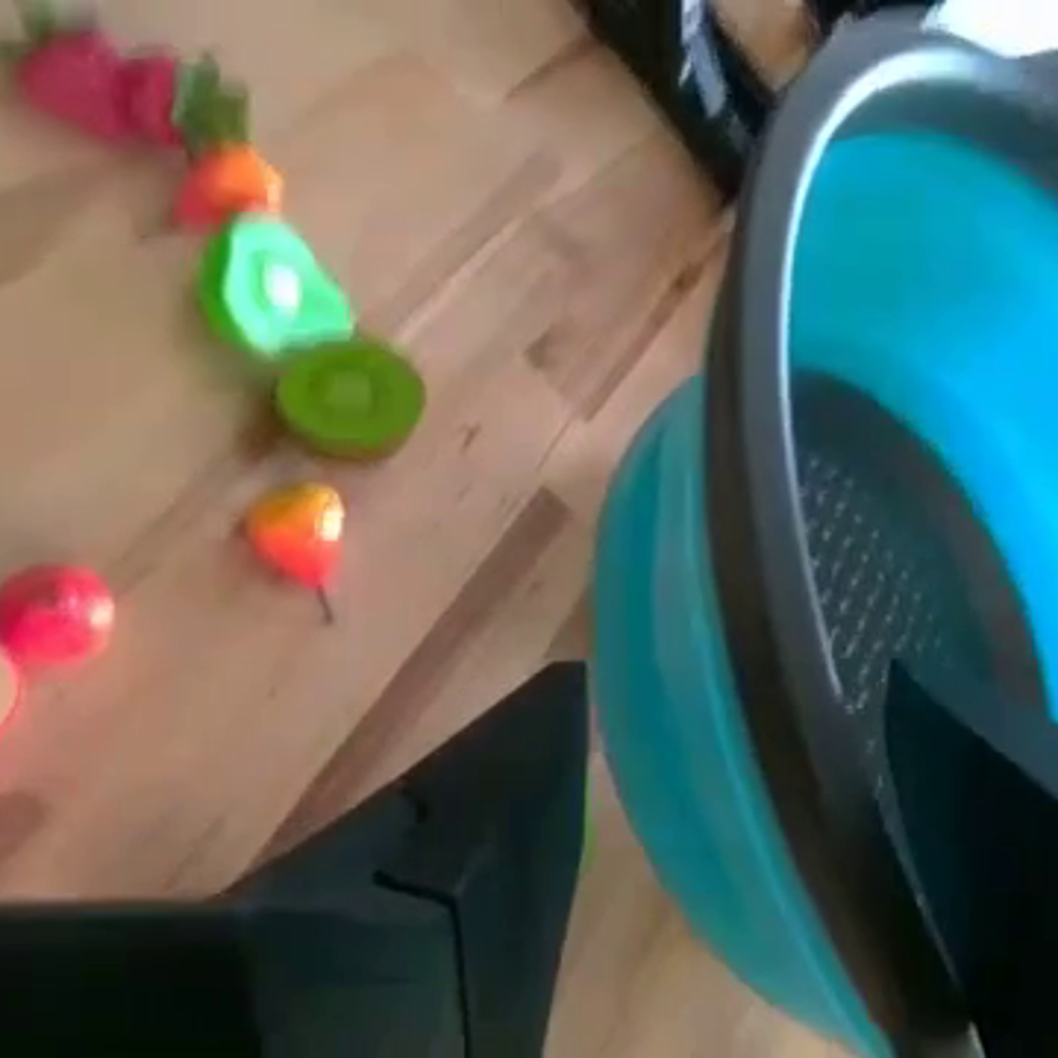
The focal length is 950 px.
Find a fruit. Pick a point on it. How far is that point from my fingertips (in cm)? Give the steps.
Where the fingertips would meet: at (756, 692), depth ≈ 10.9 cm
Fruit: at (354, 395), depth ≈ 33.6 cm
Forward = object depth - fingertip depth = 33.6 - 10.9 = 22.7 cm
Right of the fingertips ≈ -12.0 cm
Down from the fingertips ≈ -6.6 cm
Distance = sqrt(forward^2 + right^2 + down^2) = sqrt(22.7^2 + (-12.0)^2 + (-6.6)^2) = 26.5 cm
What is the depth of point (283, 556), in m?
0.32
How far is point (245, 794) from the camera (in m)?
0.32
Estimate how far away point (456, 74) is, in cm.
43.6
